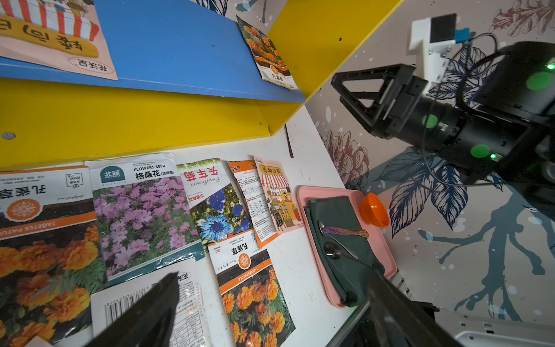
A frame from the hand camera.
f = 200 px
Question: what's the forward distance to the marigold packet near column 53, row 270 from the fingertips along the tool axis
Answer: 73 millimetres

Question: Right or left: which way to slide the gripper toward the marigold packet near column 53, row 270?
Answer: left

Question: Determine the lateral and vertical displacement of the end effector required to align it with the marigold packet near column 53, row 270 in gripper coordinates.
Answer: left: 228 millimetres, then down: 90 millimetres

